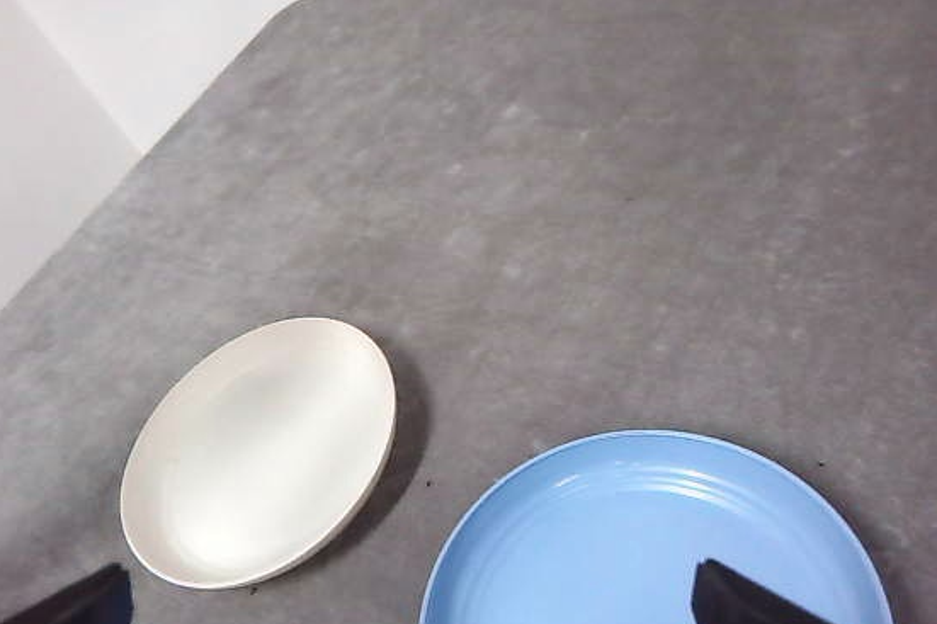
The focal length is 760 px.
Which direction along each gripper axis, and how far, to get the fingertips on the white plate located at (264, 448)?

Left: 3.9 inches, down: 5.6 inches, forward: 14.3 inches.

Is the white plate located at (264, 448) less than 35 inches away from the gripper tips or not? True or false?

True.

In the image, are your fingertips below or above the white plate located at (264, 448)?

Below.

